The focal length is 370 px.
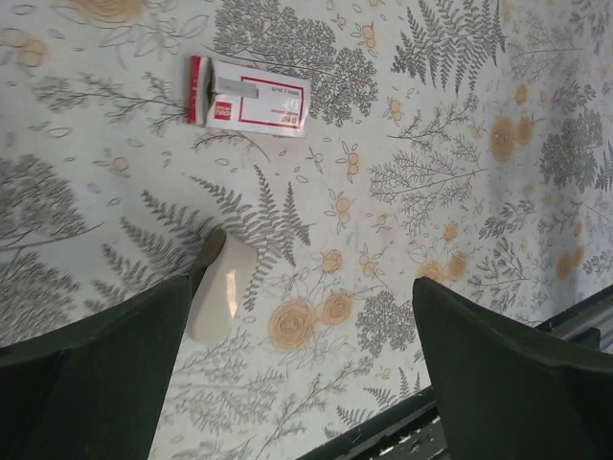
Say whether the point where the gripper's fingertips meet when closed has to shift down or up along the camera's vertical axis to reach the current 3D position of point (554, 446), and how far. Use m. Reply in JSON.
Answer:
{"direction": "down", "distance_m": 0.020}

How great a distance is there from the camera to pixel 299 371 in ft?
0.944

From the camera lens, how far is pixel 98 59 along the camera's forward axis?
19.5cm

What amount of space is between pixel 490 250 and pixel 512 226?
4.5 cm

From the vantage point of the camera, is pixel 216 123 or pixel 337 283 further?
pixel 337 283

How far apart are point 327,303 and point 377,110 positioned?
15.7 centimetres

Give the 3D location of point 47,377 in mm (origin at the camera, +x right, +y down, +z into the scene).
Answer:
(-48, 26, 67)

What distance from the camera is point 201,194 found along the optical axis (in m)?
0.232

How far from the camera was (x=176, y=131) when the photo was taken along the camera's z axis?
22.0cm

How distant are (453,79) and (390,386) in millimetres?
287

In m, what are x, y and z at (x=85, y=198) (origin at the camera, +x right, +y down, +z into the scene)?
(-0.121, -0.020, 0.200)

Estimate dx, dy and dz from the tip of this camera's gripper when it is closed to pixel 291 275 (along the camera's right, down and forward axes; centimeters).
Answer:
(-0.9, 1.1, 12.4)

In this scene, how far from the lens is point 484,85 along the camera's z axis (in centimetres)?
35.8

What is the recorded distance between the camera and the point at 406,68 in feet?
1.001

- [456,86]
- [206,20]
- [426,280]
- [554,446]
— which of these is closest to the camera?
[554,446]

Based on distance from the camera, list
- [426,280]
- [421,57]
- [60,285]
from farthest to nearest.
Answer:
[421,57]
[60,285]
[426,280]

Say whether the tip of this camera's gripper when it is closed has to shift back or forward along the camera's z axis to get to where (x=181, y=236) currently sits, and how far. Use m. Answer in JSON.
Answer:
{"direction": "forward", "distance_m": 0.080}

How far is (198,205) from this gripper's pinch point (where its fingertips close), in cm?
11.1

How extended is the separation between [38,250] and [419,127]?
28.7 centimetres

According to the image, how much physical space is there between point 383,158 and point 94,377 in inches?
10.42

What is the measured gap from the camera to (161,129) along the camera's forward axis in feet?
0.706

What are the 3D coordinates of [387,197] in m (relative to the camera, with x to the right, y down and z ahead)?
(0.066, -0.031, 0.312)

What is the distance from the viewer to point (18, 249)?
0.617ft

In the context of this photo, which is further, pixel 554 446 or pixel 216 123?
pixel 216 123

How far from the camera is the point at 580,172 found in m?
0.479

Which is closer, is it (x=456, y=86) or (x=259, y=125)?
(x=259, y=125)

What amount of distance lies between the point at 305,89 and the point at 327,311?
165 mm
